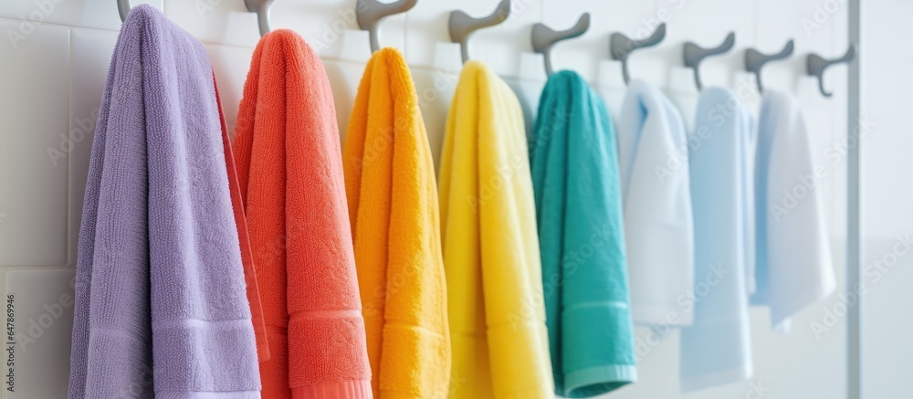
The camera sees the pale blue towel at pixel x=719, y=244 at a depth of 158.2 centimetres.
